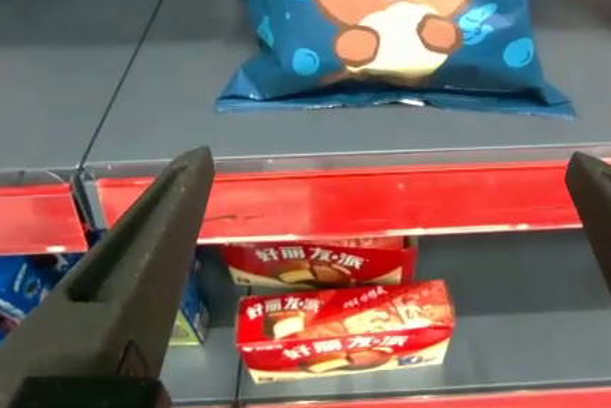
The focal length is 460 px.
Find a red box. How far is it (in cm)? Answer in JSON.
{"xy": [339, 332], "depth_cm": 49.3}
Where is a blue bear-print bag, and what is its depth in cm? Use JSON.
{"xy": [388, 2], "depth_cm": 23.3}
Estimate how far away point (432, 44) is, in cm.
24.2
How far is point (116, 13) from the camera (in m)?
0.356
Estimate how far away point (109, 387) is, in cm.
6.1
